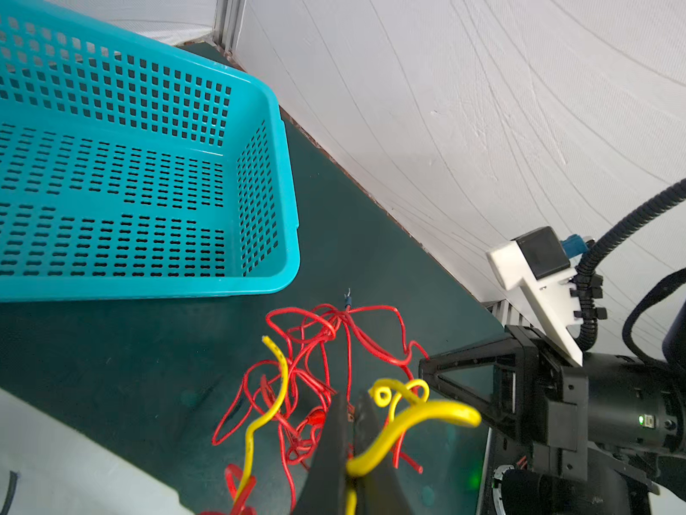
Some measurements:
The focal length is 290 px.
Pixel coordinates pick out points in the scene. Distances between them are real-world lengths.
[request] Distance between the spot at pixel <212, 158> and the spot at pixel <550, 155> please
[reply] Approximately 18.7 inches.
[request] Pick the farther one: the spot at pixel <42, 26> or the spot at pixel <133, 82>.
[reply] The spot at pixel <133, 82> lies farther out.
[request] Is it the case that the spot at pixel <677, 329> lies farther from the camera than the spot at pixel <678, 80>? Answer yes or no.
[reply] No
[request] What's the distance to the spot at pixel <550, 155> from the camera position?
[reply] The depth is 15.8 inches.
[request] I'd like the distance from the camera to the spot at pixel <212, 158>.
[reply] Approximately 15.5 inches.
